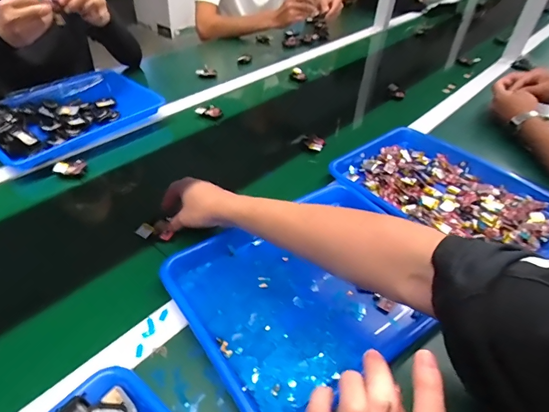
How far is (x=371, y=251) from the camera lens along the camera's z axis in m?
0.376

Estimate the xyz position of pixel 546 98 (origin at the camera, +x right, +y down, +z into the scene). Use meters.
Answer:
(0.586, -0.233, 0.858)

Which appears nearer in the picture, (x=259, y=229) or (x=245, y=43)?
(x=259, y=229)

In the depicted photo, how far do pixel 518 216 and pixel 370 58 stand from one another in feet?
2.766

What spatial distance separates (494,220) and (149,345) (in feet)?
1.672

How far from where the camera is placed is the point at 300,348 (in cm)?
42.1

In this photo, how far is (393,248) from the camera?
1.199 ft

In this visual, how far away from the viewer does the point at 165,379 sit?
388mm

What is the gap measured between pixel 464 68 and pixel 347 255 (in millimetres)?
932

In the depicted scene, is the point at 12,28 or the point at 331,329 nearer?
the point at 331,329

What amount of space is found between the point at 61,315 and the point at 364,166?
53.2 cm

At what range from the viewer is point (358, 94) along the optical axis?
1393mm

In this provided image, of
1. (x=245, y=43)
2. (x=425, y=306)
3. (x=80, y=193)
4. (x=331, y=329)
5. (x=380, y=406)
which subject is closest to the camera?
(x=380, y=406)

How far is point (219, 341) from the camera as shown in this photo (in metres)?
0.416

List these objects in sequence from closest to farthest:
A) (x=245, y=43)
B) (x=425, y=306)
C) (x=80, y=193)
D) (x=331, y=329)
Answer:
(x=425, y=306), (x=331, y=329), (x=80, y=193), (x=245, y=43)

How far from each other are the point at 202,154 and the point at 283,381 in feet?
4.288

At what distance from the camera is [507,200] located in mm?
622

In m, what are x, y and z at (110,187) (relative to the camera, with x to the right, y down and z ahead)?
(-0.417, -0.047, 0.925)

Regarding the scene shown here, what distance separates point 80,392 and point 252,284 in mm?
222

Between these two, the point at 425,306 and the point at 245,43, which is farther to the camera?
the point at 245,43

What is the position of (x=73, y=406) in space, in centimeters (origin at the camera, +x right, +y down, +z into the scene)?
(-18.6, 18.6, 33.5)

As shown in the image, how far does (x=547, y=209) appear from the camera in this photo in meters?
0.616

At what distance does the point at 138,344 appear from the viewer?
40.9 centimetres
